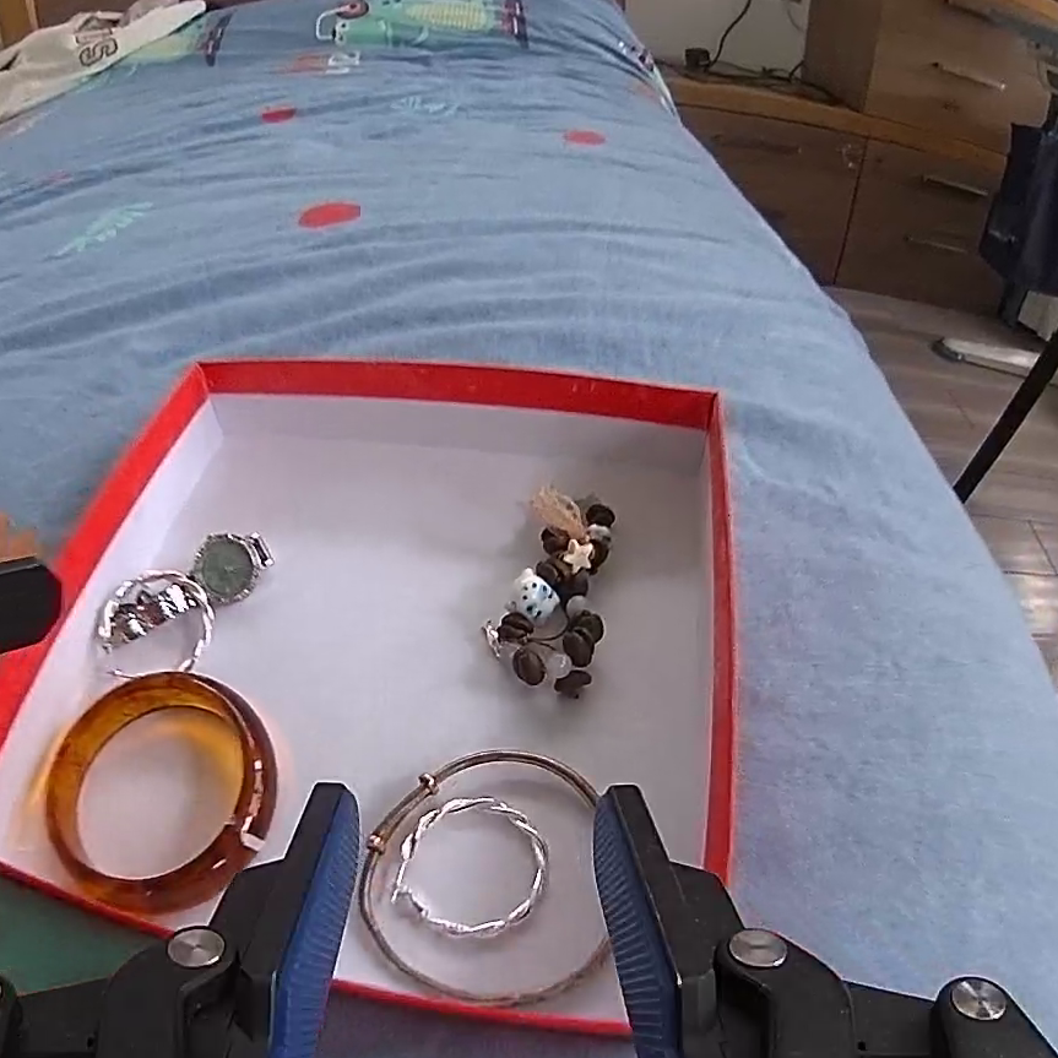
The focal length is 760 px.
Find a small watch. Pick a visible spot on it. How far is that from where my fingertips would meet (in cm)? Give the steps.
Where the fingertips would meet: at (482, 818), depth ≈ 12.9 cm
Small watch: at (229, 563), depth ≈ 24.7 cm
Ahead = object depth - fingertip depth = 24.7 - 12.9 = 11.8 cm
Right of the fingertips ≈ -8.4 cm
Down from the fingertips ≈ -5.2 cm
Total distance = √(ahead² + right² + down²) = √(11.8² + (-8.4)² + (-5.2)²) = 15.4 cm
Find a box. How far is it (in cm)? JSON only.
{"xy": [386, 486], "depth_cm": 27.7}
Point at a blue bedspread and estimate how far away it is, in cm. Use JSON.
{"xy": [468, 169], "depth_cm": 53.6}
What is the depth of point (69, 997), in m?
0.068
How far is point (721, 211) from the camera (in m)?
0.510
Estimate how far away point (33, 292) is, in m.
0.423
